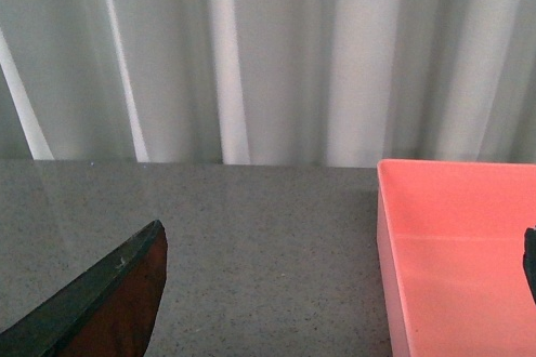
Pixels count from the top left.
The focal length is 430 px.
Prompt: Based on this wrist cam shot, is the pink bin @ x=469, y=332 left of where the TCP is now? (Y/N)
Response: N

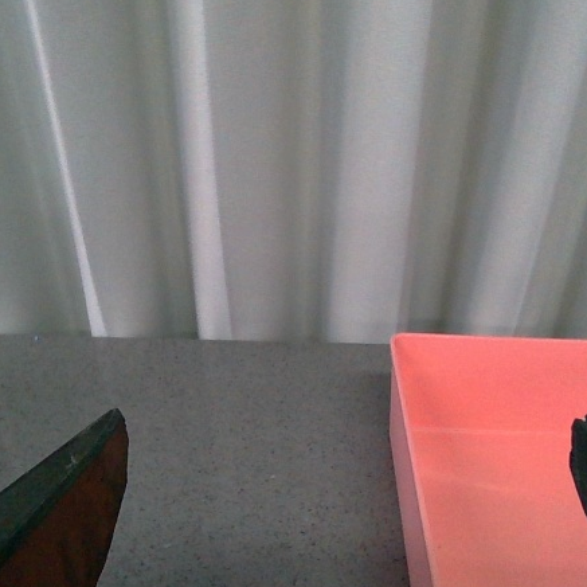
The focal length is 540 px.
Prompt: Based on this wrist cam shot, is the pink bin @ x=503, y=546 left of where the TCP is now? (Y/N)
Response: N

